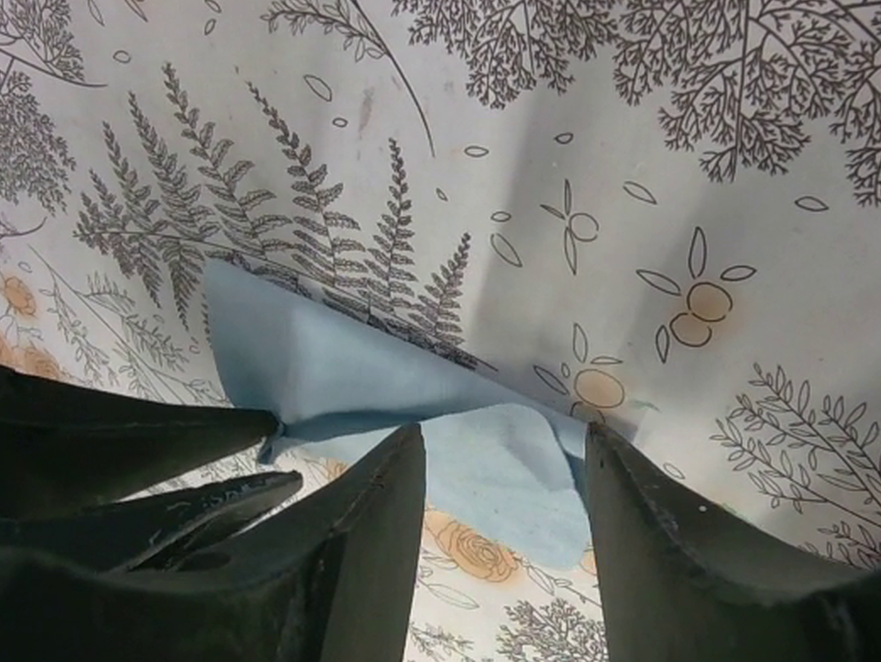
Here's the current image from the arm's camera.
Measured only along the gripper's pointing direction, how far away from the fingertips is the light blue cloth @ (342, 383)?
Approx. 1.6 inches.
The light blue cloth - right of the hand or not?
no
